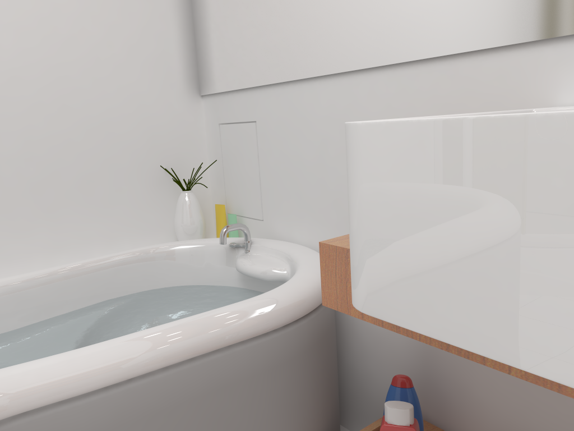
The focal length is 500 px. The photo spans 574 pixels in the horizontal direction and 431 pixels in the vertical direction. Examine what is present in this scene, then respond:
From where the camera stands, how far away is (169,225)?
1845mm

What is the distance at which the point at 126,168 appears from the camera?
1723 millimetres

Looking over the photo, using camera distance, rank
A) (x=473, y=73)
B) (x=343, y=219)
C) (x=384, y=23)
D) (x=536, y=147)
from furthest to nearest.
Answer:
(x=343, y=219) → (x=384, y=23) → (x=473, y=73) → (x=536, y=147)

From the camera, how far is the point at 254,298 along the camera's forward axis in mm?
1045

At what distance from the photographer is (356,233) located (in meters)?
0.56

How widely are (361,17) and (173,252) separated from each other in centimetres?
89

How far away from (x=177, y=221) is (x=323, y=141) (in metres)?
0.66

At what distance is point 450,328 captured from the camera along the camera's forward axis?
481 mm

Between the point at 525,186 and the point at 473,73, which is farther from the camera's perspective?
the point at 473,73

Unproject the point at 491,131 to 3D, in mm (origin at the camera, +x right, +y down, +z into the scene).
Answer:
(171, -70, 415)

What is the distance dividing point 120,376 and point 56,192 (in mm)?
938

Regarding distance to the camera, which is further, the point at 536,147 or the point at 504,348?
the point at 504,348

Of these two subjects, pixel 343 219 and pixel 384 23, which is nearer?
pixel 384 23

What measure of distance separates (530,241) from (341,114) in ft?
3.14

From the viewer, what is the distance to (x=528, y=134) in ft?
1.29

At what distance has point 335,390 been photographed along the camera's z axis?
1261 mm

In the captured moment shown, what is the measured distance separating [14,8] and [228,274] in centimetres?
101

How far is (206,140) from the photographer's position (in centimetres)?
190

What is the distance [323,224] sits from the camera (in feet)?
4.74

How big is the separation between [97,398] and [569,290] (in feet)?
2.43

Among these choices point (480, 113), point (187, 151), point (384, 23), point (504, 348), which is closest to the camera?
point (504, 348)

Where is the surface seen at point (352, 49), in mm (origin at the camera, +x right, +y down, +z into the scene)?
(163, -412, 1234)

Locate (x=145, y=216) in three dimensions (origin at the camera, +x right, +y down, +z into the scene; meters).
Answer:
(-0.51, 0.01, 1.78)
